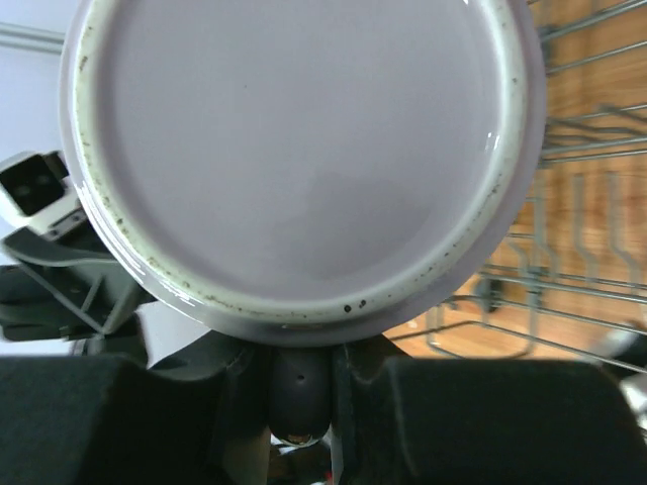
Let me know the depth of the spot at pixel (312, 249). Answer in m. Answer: 0.076
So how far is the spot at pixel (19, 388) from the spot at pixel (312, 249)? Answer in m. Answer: 0.051
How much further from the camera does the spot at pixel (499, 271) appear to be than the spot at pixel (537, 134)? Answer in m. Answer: 0.298
